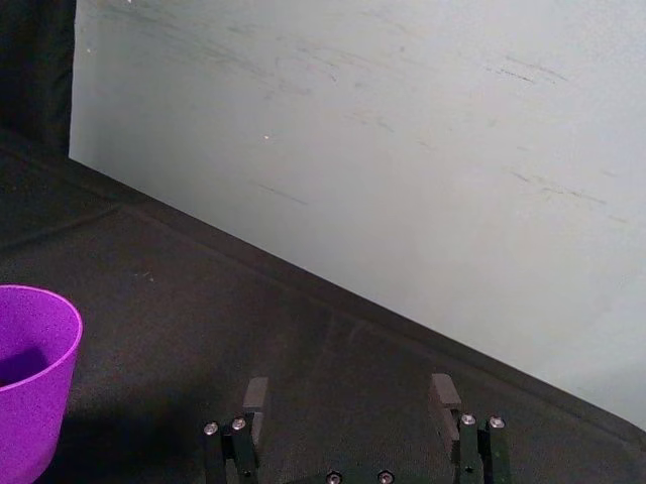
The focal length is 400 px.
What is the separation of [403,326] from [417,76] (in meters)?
0.40

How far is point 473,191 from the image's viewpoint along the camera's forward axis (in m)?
0.64

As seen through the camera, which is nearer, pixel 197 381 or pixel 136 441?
pixel 136 441

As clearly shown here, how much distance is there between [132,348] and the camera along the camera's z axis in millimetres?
277

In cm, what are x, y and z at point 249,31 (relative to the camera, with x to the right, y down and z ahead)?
(-12.1, -35.4, 66.1)

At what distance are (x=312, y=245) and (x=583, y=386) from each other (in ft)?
1.79

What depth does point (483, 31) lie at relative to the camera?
21.94 inches

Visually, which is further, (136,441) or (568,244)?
(568,244)

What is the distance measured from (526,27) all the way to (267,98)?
40.6 centimetres

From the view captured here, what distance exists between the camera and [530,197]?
61.3 centimetres

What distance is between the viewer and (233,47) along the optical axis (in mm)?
679

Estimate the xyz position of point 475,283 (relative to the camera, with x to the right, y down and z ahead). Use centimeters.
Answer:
(26.7, 7.2, 68.9)

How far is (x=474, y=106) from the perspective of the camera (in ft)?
1.95

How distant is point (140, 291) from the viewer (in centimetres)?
32.8

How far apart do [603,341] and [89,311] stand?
2.445 ft

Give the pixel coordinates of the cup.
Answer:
(30, 364)

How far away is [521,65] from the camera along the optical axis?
0.56m

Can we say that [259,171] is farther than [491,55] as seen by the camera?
Yes
